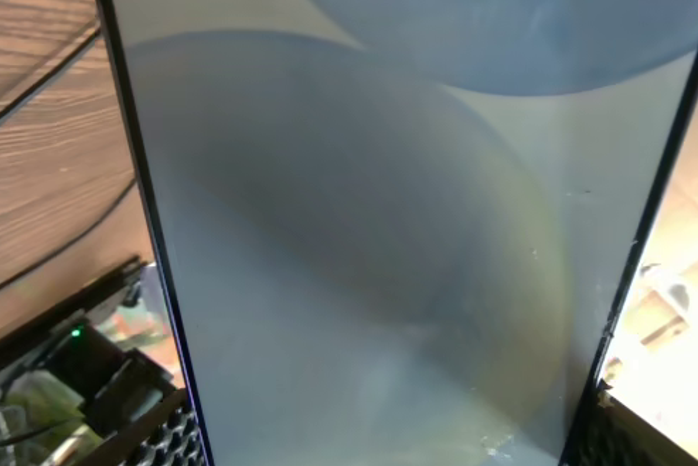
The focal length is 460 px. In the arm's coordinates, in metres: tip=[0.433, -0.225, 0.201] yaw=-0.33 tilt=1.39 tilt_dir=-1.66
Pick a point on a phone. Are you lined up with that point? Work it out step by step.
Phone: at (405, 149)
Going straight down, the gripper lands at: (363, 412)
Gap right in the image: about 0.045 m
Gap up in the image: about 0.022 m
Image right, in the arm's axes = (cos(yaw), sin(yaw)) = (cos(-0.33), sin(-0.33)) = (0.946, -0.324)
Image up, in the arm's axes = (-sin(yaw), cos(yaw)) = (0.324, 0.946)
Move = gap right * image right + gap up * image up = 0.045 * (0.946, -0.324) + 0.022 * (0.324, 0.946) = (0.050, 0.006) m
Goal = tip + move = (0.433, -0.225) + (0.050, 0.006) = (0.483, -0.219) m
Distance to move = sqrt(0.050^2 + 0.006^2) = 0.050 m
Lined up (within 0.02 m)? 0.050 >= 0.02, so no
